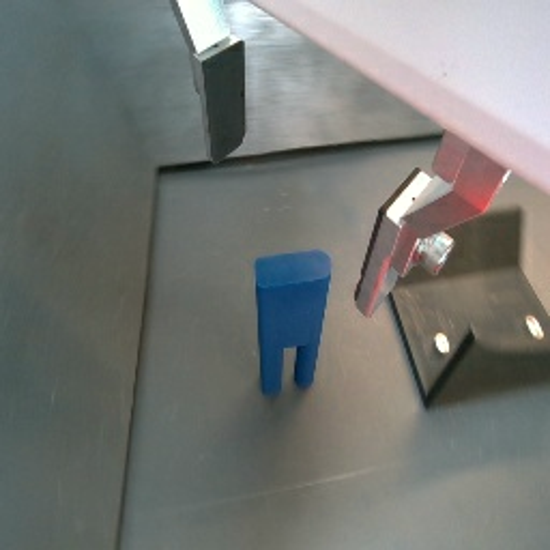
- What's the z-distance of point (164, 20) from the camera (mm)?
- 340 millimetres.
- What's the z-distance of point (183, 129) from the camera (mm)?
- 352 millimetres.
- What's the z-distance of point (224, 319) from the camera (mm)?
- 277 millimetres.
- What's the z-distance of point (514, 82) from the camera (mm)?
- 57 millimetres.
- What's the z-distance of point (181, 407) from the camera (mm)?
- 242 millimetres.
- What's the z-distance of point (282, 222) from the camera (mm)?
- 327 millimetres.
